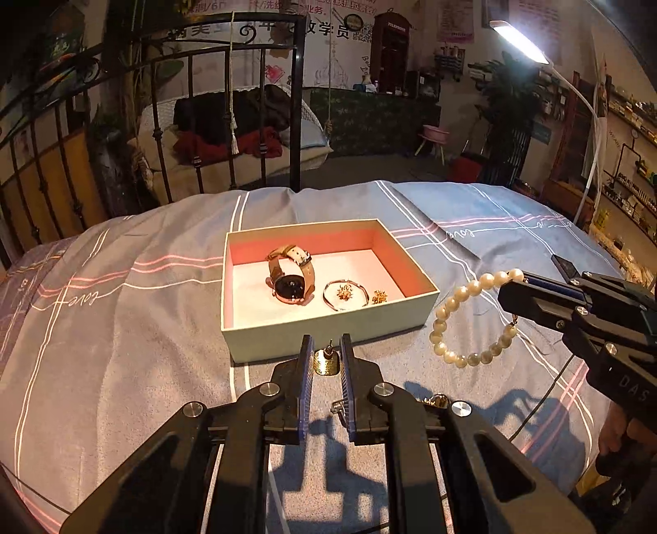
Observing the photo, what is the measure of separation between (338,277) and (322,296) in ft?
0.13

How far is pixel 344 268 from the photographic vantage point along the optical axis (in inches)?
12.46

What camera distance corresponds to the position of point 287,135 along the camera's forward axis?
4.288 feet

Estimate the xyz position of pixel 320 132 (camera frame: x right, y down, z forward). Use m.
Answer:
(-0.045, -0.880, 1.355)

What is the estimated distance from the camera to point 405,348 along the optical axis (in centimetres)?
22.5

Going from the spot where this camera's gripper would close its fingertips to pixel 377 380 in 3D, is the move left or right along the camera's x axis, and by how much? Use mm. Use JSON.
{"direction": "right", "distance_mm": 18}

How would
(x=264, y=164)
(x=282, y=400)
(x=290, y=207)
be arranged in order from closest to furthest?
(x=282, y=400) < (x=290, y=207) < (x=264, y=164)

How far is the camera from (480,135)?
218.0 cm

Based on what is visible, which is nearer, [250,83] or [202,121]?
[202,121]

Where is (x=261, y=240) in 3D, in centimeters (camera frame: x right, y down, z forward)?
(-8.1, -4.4, 29.6)

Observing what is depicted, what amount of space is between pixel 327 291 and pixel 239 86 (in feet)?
8.04

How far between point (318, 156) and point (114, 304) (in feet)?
4.43

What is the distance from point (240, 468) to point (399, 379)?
0.586 feet

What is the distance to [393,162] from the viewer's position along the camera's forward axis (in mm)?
2353

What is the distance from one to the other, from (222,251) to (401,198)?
35.3 centimetres

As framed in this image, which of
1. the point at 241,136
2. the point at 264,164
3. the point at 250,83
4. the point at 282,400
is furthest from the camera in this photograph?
the point at 250,83

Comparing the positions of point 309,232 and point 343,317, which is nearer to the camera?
point 343,317

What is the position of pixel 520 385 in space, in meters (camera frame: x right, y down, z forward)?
(0.185, 0.104, 0.173)

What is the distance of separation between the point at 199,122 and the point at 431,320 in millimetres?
1446

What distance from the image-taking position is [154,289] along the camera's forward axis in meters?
0.25

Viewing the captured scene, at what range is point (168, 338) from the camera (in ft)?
0.66

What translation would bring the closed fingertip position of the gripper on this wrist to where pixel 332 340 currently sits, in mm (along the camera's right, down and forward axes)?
(4, 20, 85)

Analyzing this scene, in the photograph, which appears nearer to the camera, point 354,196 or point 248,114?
point 354,196

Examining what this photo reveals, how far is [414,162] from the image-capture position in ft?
8.10

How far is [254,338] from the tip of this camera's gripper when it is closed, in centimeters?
8.1

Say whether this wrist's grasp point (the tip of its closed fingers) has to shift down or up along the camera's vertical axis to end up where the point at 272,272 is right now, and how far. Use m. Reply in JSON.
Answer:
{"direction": "up", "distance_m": 0.039}

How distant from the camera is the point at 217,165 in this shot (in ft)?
3.52
